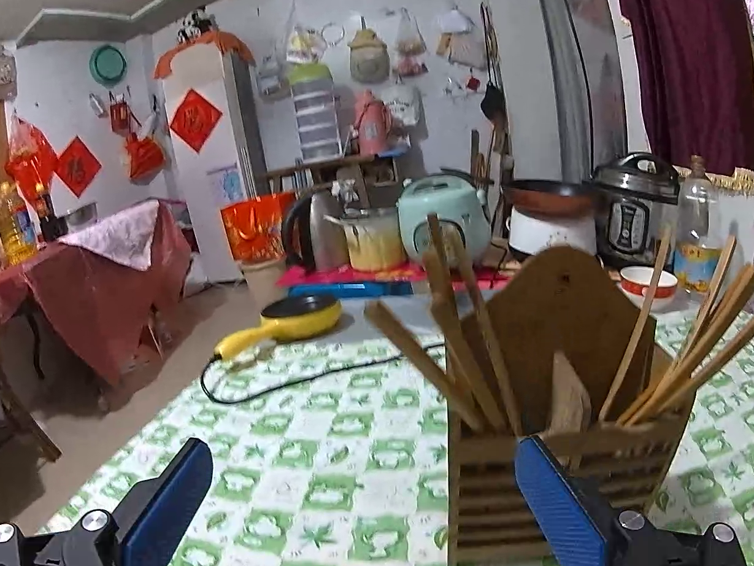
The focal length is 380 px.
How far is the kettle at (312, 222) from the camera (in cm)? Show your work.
True span ≈ 23.1 cm
Edge pixels: (308, 189), (318, 271)
Span in the image = sqrt((318 - 308)^2 + (271 - 189)^2) = 83 px
Depth = focal length * true span / span in the image = 380 * 23.1 / 83 = 105.8 cm
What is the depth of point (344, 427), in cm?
38.7
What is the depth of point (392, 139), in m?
1.992
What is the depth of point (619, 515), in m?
0.064
